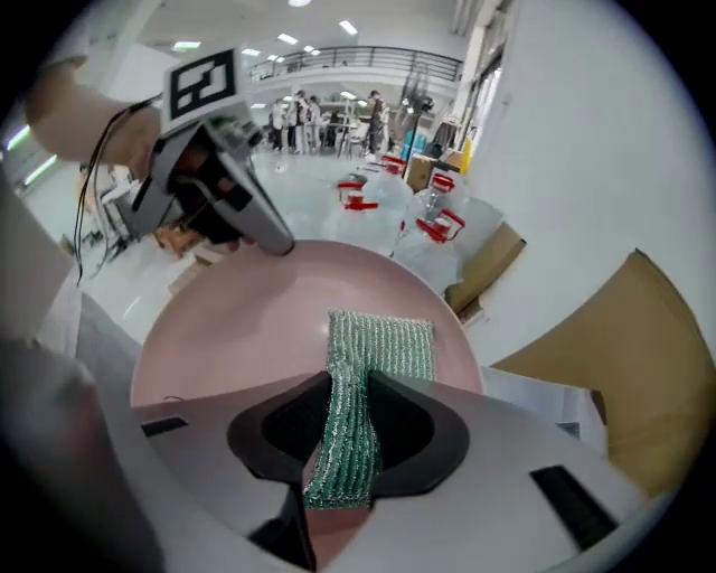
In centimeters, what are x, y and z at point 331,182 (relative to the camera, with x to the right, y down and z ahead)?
(-33.5, -143.9, 212.0)

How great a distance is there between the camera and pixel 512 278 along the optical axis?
51.6 cm

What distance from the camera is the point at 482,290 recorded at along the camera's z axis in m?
0.682

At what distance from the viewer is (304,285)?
0.165 meters

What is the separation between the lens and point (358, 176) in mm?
1827

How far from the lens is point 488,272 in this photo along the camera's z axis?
62.5 cm

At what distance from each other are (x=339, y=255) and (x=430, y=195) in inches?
31.43

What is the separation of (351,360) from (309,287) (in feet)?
0.283

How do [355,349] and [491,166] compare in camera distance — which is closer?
[355,349]

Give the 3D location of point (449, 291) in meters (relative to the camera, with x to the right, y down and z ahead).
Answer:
(0.534, 0.025, 0.902)

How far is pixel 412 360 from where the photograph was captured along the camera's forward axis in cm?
11.0

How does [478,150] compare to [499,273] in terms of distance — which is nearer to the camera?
[499,273]

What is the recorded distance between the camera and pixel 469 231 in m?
0.716

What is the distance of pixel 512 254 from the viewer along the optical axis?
1.721ft

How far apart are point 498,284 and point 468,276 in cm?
17.9

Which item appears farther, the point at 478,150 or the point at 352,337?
the point at 478,150

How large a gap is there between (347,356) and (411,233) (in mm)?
648

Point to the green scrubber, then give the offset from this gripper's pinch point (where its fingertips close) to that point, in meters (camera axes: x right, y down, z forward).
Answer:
(383,345), offset (0.026, -0.012, 0.010)
